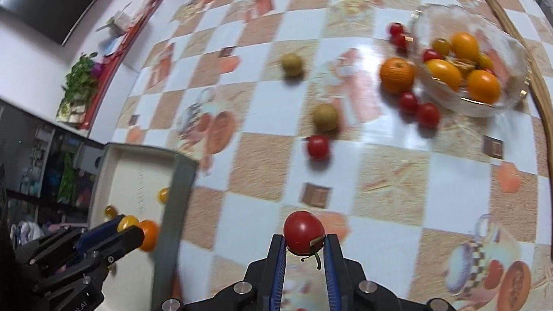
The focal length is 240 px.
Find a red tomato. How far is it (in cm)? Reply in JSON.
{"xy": [303, 231], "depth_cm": 11.2}
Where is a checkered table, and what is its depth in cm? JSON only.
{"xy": [398, 170], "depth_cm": 19.4}
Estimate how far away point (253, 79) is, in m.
0.265
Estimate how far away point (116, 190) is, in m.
0.304
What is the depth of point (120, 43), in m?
1.078
